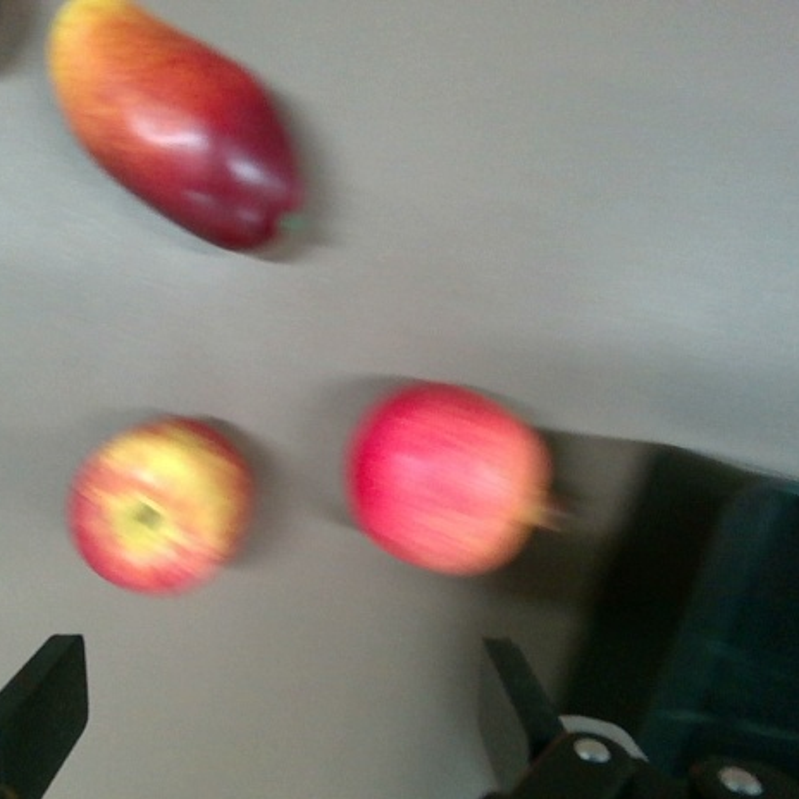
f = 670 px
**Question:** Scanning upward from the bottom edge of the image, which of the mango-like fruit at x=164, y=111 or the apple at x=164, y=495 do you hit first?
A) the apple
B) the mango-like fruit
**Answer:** A)

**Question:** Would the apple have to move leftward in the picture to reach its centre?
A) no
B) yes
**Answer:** A)

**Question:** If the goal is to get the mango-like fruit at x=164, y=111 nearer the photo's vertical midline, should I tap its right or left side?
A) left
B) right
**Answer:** A)

